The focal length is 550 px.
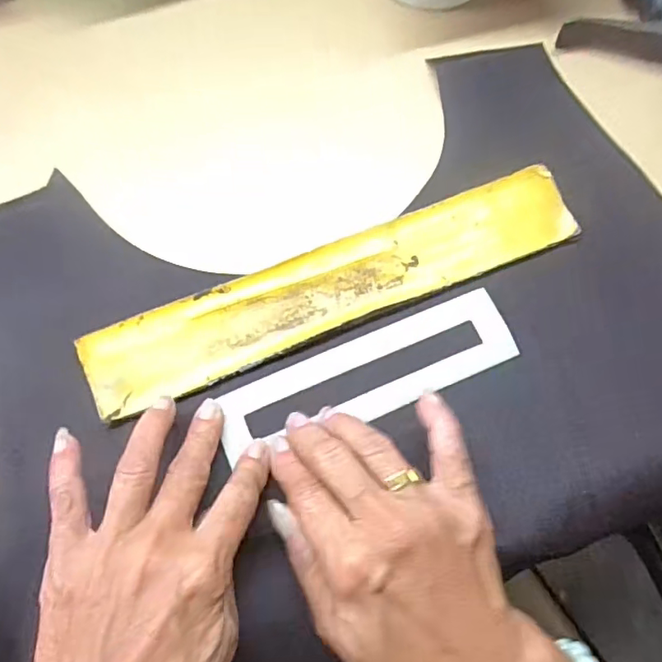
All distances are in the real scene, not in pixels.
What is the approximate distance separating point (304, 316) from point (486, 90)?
184 millimetres

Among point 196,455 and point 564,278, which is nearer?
point 196,455

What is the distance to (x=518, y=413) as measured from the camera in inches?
11.05

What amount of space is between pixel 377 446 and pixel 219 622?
0.295 feet

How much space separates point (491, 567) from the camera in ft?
0.721

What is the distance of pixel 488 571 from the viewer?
0.219 m

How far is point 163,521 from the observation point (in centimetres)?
21.1

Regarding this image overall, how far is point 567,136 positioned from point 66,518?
33.1 cm

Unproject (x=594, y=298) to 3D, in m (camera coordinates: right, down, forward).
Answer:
(0.143, -0.017, 0.299)

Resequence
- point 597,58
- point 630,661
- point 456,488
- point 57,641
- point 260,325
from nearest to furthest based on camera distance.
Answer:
point 57,641
point 456,488
point 260,325
point 597,58
point 630,661

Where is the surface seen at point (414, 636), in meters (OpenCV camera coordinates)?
(0.030, 0.112, 0.199)

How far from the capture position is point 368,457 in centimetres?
23.0

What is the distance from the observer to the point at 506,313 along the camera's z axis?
0.959 ft

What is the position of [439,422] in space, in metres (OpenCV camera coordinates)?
(0.048, 0.040, 0.241)

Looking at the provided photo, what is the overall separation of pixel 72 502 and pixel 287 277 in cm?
14.6

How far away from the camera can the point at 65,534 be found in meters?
0.210

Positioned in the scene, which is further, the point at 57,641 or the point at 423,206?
the point at 423,206

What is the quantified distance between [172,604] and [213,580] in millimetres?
16

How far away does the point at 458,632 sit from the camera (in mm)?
201

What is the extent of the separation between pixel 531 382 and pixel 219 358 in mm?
160

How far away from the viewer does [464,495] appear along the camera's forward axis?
0.743 ft

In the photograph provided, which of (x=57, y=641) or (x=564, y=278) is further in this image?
(x=564, y=278)

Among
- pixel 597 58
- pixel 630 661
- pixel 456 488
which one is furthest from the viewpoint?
pixel 630 661
